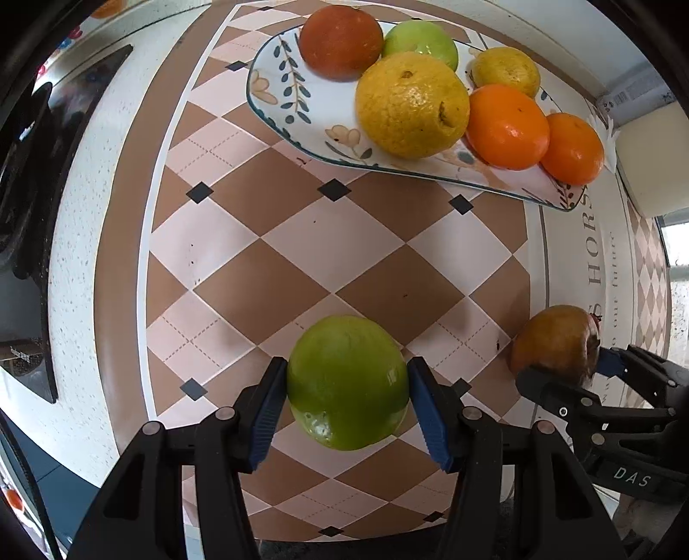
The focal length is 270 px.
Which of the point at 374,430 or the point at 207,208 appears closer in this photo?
the point at 374,430

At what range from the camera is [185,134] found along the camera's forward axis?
0.455 ft

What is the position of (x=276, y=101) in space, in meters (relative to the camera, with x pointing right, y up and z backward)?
(-0.044, 0.119, -0.129)

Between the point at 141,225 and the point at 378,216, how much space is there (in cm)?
15.9

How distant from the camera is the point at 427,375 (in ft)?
0.311

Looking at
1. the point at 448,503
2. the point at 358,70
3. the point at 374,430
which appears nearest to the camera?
the point at 374,430

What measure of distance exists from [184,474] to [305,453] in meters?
0.102

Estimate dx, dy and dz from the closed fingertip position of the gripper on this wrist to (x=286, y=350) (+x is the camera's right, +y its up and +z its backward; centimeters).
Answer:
(-3.4, 0.2, -1.5)

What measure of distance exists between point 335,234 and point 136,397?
0.593 ft

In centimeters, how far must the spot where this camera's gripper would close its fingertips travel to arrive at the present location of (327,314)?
3.1

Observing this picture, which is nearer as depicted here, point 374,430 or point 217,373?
point 374,430

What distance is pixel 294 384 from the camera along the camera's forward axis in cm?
9.9

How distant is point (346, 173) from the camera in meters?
0.151

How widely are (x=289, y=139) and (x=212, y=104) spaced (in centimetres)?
9.8

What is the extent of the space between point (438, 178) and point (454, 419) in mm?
119

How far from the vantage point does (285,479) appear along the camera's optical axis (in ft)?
0.471

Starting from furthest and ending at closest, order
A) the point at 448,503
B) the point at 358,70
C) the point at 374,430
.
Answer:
the point at 448,503 > the point at 358,70 > the point at 374,430

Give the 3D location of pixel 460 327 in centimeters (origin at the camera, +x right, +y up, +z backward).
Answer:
(7.3, -2.2, -15.8)

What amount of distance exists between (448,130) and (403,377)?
0.386 feet

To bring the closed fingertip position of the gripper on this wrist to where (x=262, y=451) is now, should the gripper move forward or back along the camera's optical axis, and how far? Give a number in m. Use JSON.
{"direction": "back", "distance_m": 0.060}

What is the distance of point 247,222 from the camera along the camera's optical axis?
0.144 metres

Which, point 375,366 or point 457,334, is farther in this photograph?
point 457,334

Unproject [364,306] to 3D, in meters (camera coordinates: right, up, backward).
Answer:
(0.010, -0.008, -0.151)

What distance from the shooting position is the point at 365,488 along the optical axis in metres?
0.149

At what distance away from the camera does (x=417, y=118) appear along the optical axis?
98mm

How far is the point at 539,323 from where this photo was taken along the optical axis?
121 mm

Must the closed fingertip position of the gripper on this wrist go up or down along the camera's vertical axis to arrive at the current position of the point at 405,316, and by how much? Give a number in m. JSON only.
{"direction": "up", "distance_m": 0.020}
